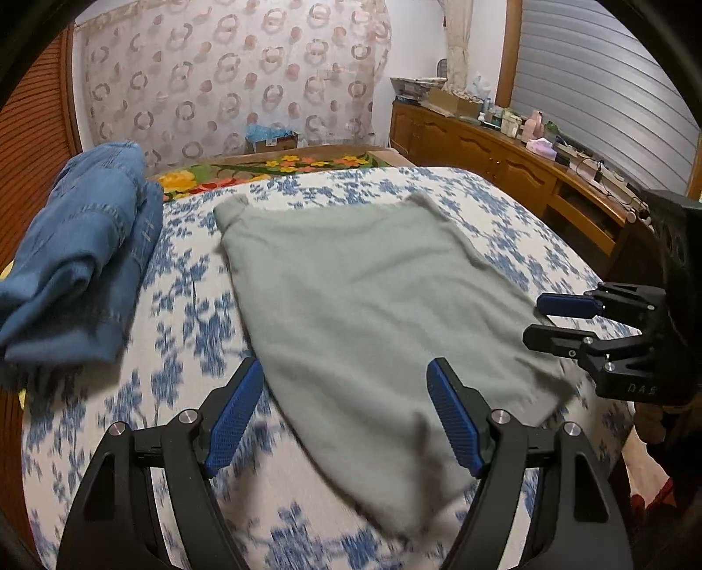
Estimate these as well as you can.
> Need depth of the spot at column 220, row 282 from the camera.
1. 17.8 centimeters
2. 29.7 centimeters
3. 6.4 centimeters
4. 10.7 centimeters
1
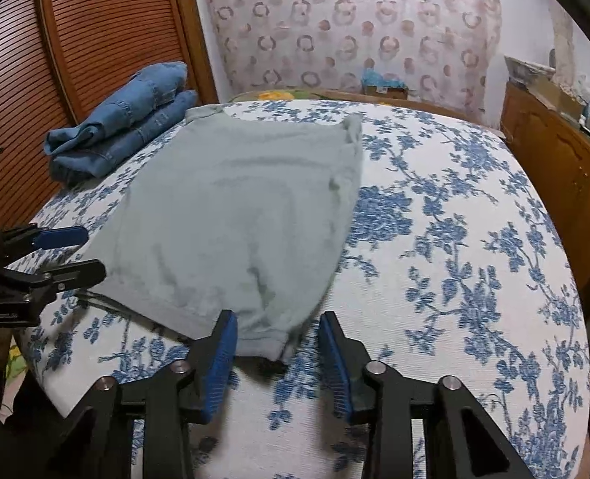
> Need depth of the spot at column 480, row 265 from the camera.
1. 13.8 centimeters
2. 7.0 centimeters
1
